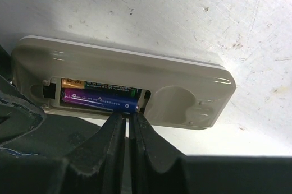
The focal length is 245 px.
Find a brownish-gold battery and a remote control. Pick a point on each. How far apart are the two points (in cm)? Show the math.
Brownish-gold battery: pixel (80, 84), depth ≈ 13.7 cm
Remote control: pixel (119, 69), depth ≈ 13.4 cm
Gap in the image plane ≈ 2.4 cm
Depth gap = 13.7 − 13.4 = 0.3 cm
Total distance = √(gap in the image plane² + depth gap²) = √(2.4² + 0.3²) = 2.4 cm
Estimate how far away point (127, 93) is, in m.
0.143
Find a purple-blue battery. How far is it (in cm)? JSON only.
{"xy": [99, 99], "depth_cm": 14.1}
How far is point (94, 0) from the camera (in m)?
0.128
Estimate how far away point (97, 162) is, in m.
0.068
